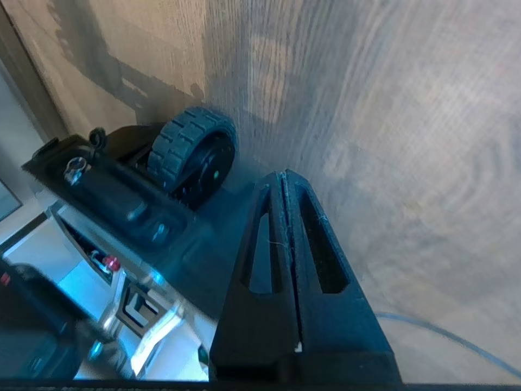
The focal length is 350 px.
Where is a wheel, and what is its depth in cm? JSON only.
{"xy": [195, 144], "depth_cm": 44.9}
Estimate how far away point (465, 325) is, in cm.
48.7
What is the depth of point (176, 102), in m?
0.569
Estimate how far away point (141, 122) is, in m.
0.691
